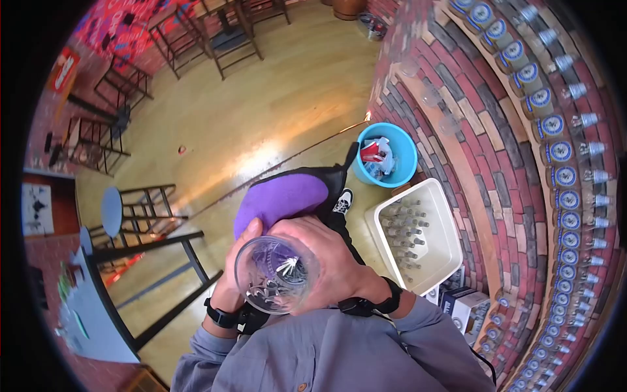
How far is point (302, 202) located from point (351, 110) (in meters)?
1.477

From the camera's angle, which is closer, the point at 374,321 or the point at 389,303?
the point at 389,303

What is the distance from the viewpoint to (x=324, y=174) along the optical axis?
0.217 metres

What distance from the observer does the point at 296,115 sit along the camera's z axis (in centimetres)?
145.4

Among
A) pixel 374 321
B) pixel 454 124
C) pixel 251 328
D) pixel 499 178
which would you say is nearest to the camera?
pixel 251 328

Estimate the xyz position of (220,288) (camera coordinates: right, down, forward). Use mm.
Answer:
(-144, 115, 223)

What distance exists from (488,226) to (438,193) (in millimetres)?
380

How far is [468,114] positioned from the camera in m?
0.605

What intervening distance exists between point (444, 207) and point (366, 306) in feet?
3.273

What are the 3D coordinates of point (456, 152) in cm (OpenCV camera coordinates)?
(55.2, -21.6, 71.7)

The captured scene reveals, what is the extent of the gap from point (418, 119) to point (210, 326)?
1144 millimetres

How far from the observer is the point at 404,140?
1.051 metres

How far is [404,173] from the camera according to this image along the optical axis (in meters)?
1.121

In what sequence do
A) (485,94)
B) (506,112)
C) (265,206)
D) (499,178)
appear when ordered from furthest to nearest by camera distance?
(499,178)
(485,94)
(506,112)
(265,206)

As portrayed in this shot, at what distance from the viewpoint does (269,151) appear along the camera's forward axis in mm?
1424

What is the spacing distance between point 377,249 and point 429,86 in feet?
3.450

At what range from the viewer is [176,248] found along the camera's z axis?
95.2 centimetres

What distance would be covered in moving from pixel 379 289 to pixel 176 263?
1271mm

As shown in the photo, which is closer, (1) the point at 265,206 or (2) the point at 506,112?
(1) the point at 265,206

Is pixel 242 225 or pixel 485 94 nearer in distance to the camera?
pixel 242 225

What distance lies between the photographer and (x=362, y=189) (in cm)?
127.8

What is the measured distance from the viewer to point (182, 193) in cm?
141.1

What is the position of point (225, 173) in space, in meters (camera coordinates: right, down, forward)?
(-0.817, -0.231, 1.440)
